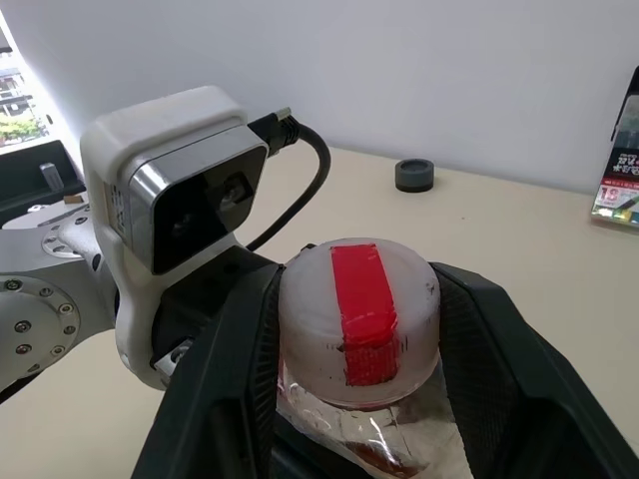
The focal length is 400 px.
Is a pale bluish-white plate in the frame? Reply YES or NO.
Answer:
NO
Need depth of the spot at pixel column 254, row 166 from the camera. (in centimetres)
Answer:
12.3 centimetres
